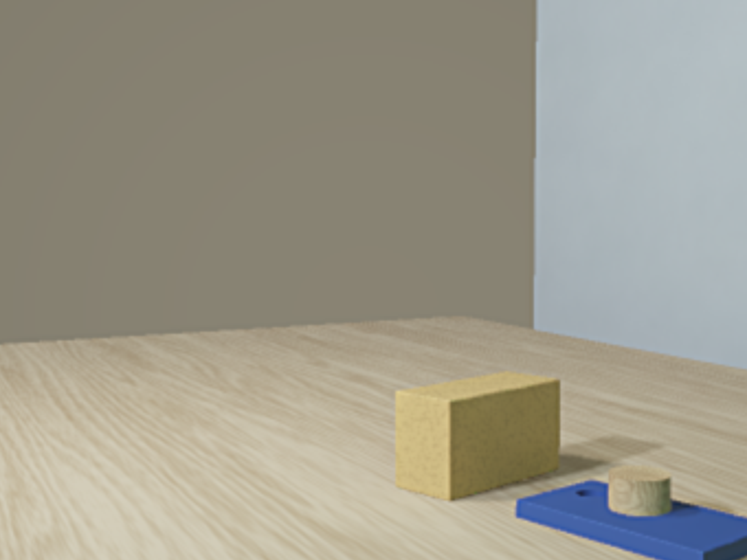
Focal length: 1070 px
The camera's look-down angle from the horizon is 4°.
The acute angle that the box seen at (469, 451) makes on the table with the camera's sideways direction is 43°.
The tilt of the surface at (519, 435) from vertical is 0°.
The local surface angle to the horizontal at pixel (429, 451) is 90°.
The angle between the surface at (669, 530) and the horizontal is 1°.
